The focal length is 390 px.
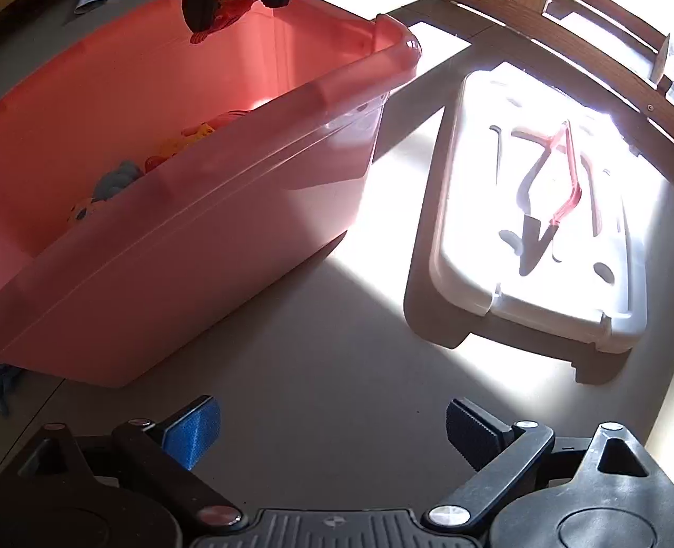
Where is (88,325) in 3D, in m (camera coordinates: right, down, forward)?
(-0.119, 0.022, 0.159)

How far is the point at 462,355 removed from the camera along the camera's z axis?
252 millimetres

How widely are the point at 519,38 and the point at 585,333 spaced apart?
0.44m

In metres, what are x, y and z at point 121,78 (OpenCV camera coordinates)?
(-0.151, -0.143, 0.222)

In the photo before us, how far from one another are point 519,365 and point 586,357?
0.201 ft

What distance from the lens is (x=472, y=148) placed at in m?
0.31

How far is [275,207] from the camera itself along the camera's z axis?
19.3cm

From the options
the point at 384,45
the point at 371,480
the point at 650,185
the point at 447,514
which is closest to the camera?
the point at 447,514

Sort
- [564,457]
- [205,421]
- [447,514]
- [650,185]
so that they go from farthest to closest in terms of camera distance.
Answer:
[650,185]
[205,421]
[564,457]
[447,514]

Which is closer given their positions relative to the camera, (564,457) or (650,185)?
(564,457)

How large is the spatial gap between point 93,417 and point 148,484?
0.730 feet

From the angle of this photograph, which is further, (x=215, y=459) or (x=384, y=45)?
(x=215, y=459)

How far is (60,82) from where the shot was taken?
0.19 m

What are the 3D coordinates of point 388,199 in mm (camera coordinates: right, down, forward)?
(41, -60, 308)

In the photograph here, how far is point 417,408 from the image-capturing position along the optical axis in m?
0.24

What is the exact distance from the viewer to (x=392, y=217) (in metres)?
0.30

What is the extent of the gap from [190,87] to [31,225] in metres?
0.16

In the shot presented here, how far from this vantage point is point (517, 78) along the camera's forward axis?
0.39m

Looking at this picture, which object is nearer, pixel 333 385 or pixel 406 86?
pixel 333 385

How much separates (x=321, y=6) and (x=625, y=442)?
244 mm

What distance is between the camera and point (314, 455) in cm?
22.4

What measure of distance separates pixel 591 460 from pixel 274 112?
5.65 inches

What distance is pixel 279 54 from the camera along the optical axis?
0.25 m
